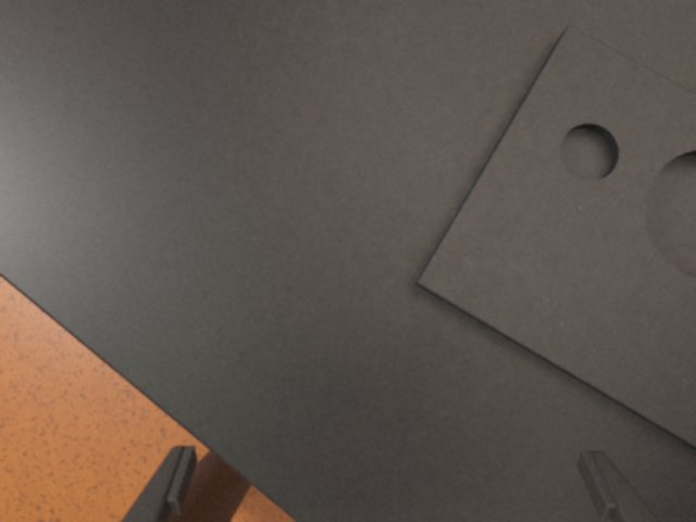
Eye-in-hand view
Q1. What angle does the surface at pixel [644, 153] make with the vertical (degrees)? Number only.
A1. 90

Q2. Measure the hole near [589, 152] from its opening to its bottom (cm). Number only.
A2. 0.6

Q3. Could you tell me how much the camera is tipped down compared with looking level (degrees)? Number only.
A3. 85

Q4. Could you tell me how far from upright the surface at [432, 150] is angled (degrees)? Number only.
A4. 90

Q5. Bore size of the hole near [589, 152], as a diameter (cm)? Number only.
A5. 2.4

